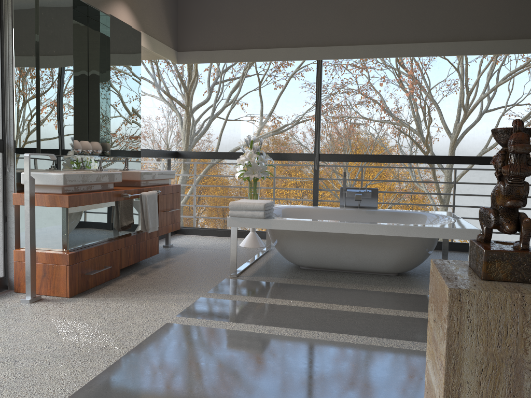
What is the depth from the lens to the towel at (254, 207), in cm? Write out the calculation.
Opposite edges: (228, 207), (273, 209)
Physical size across the view ≈ 38.0 cm
Size in the image = √((273 - 228)² + (209 - 207)²) = 45 px
Focal length ≈ 460 px
Depth = focal length · physical size / size in the image = 460 · 38.0 / 45 = 388.4 cm
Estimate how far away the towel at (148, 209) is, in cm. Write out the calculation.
Opposite edges: (148, 191), (151, 232)
Physical size across the view ≈ 36.4 cm
Size in the image = √((151 - 148)² + (232 - 191)²) = 41 px
Depth = focal length · physical size / size in the image = 460 · 36.4 / 41 = 408.4 cm
